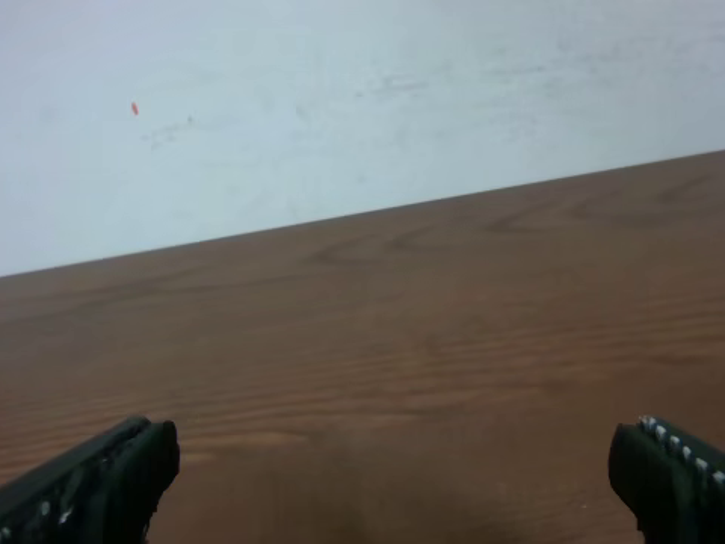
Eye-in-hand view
Q1. Distance from camera: which is greater, the spot at pixel x=552, y=479 or the pale wall seen at x=364, y=91?
A: the pale wall seen at x=364, y=91 B: the spot at pixel x=552, y=479
A1. A

Q2. So how far is the pale wall seen at x=364, y=91 from the spot at pixel x=382, y=162?
A: 150 millimetres B: 86 millimetres C: 49 millimetres
A2. B

Q3. Depth-wise, the spot at pixel x=50, y=55 or the spot at pixel x=485, y=405: which comes first?
A: the spot at pixel x=485, y=405 B: the spot at pixel x=50, y=55
A3. A

Q4. Depth to the spot at pixel x=82, y=503, please.
A: 161 millimetres B: 76 millimetres
A4. B

Q5. How far back from the lens is the spot at pixel x=311, y=357?
A: 183 millimetres B: 397 millimetres
A5. B

Q6. The spot at pixel x=487, y=345 closer than 700 millimetres to the lens?
A: Yes B: No
A6. A

Q7. Tell me how far into the scene the spot at pixel x=382, y=162 sits, measured from the camera.
A: 600 millimetres B: 1017 millimetres C: 1722 millimetres
A7. A

